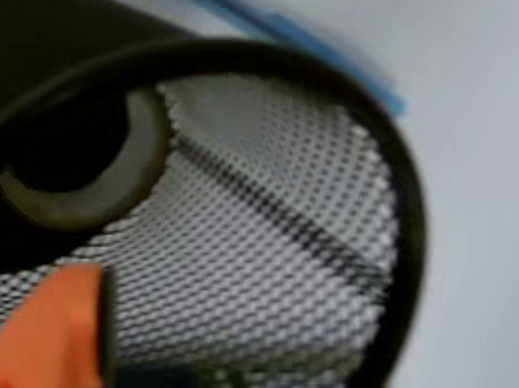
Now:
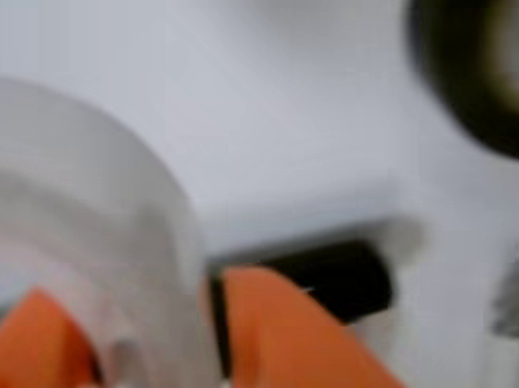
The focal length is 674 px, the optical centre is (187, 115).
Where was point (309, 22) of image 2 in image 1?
out of view
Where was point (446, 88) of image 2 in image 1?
out of view
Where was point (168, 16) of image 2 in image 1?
out of view
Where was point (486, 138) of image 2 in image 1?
out of view
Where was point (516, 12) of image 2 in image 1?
out of view
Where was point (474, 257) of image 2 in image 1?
out of view
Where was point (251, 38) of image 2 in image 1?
out of view
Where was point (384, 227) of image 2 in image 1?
out of view
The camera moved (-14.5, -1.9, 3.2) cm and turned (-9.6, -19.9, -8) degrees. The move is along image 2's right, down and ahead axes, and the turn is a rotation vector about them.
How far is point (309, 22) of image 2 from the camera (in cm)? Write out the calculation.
Match in image 1: out of view, so can't triangulate
Depth by eye ~ 13.8 cm
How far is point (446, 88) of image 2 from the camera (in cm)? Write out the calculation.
Match in image 1: out of view, so can't triangulate
Depth by eye ~ 13.1 cm
